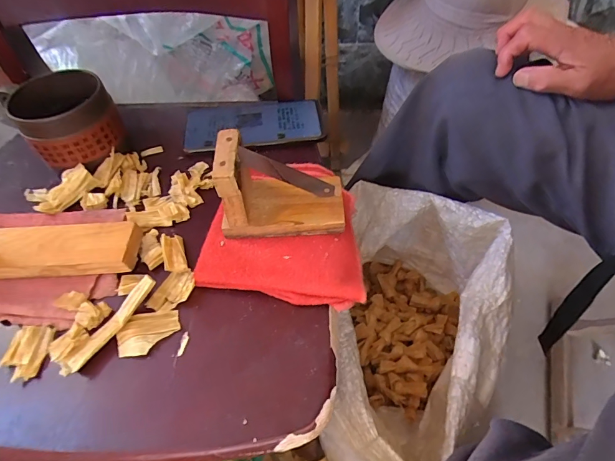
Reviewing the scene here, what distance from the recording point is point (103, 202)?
39.7 cm

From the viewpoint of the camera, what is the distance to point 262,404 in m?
0.275

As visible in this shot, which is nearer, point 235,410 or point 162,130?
point 235,410

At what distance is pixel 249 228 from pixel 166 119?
25.4cm

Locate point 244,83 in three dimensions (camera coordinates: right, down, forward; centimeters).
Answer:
(-11.9, -27.8, 73.6)

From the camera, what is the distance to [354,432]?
1.453 feet

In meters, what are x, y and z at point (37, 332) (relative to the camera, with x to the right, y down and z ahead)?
(-0.218, 0.083, 0.313)

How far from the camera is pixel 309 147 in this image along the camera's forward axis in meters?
0.447

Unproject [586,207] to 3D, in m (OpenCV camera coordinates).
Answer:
(0.303, -0.025, 0.422)

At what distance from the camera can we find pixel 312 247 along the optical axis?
35.2cm

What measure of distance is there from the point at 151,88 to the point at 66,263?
0.397 m

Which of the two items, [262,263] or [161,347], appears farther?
[262,263]

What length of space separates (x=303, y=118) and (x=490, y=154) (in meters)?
0.223

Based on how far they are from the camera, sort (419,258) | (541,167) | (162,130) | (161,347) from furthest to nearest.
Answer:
(419,258)
(162,130)
(541,167)
(161,347)

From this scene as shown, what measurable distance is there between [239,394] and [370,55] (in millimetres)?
974

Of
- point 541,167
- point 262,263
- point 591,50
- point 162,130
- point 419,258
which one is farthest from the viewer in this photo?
point 419,258

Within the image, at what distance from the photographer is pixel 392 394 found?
0.535 meters

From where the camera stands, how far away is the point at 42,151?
0.402 metres

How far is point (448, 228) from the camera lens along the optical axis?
1.730 ft

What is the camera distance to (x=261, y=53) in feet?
2.366

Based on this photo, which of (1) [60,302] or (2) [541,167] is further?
(2) [541,167]

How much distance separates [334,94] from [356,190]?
442 mm

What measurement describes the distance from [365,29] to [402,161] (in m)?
0.589
